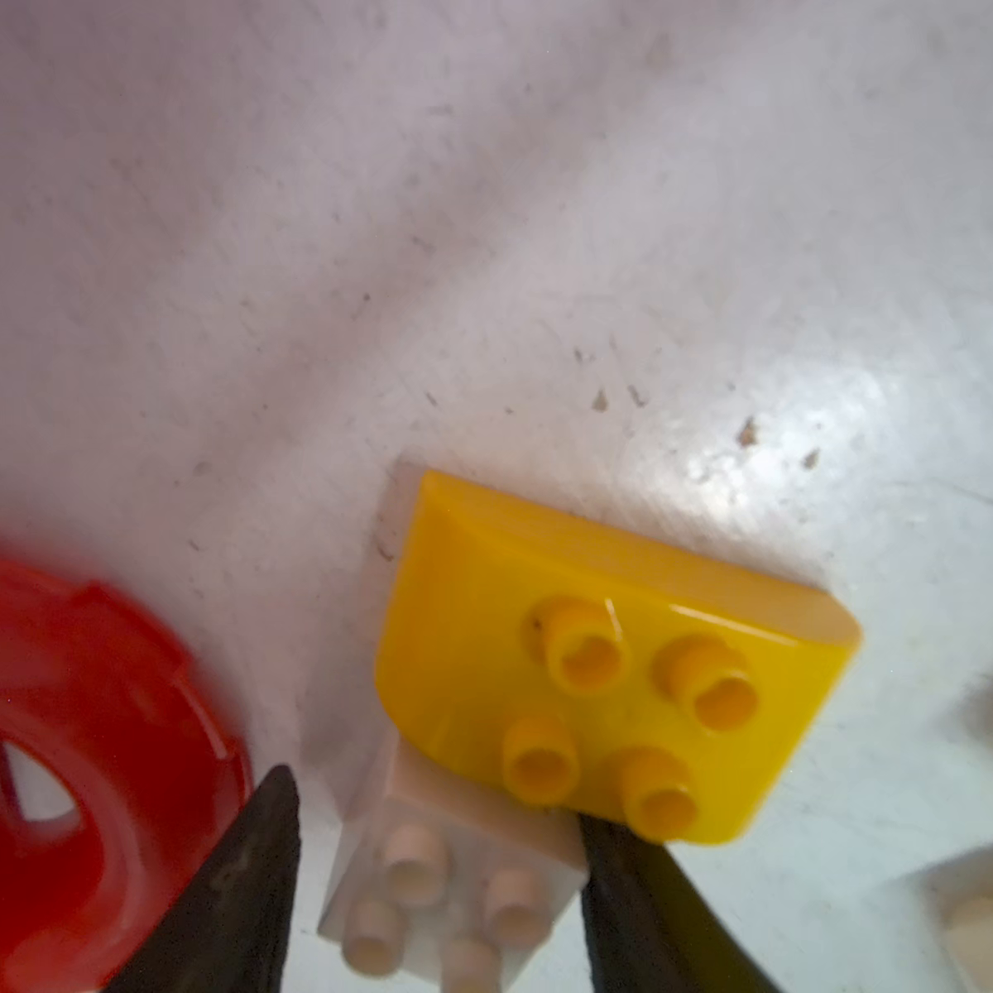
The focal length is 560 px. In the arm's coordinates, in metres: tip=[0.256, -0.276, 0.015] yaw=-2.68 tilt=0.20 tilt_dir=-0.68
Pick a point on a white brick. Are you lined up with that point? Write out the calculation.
White brick: at (448, 896)
Spot straight below the gripper: (427, 802)
Error right in the picture ≈ 0.004 m
Error up in the picture ≈ 0.004 m
Picture right, in the arm's axes = (cos(yaw), sin(yaw)) = (cos(-2.68), sin(-2.68)) = (-0.895, -0.445)
Picture up, in the arm's axes = (-sin(yaw), cos(yaw)) = (0.445, -0.895)
Move = error right × picture right + error up × picture up = 0.004 × (-0.895, -0.445) + 0.004 × (0.445, -0.895) = (-0.002, -0.005) m
Target = tip + move = (0.256, -0.276) + (-0.002, -0.005) = (0.254, -0.281) m
Length of the move = √((-0.002)² + (-0.005)²) = 0.005 m
Lined up (within 0.02 m)? 0.005 < 0.02, so yes
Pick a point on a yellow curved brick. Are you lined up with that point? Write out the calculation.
Yellow curved brick: at (600, 662)
Spot straight below the gripper: (427, 802)
Error right in the picture ≈ 0.021 m
Error up in the picture ≈ 0.039 m
Picture right, in the arm's axes = (cos(yaw), sin(yaw)) = (cos(-2.68), sin(-2.68)) = (-0.895, -0.445)
Picture up, in the arm's axes = (-sin(yaw), cos(yaw)) = (0.445, -0.895)
Move = error right × picture right + error up × picture up = 0.021 × (-0.895, -0.445) + 0.039 × (0.445, -0.895) = (-0.001, -0.044) m
Target = tip + move = (0.256, -0.276) + (-0.001, -0.044) = (0.255, -0.320) m
Length of the move = √((-0.001)² + (-0.044)²) = 0.044 m
Lined up (within 0.02 m)? 0.044 ≥ 0.02, so no
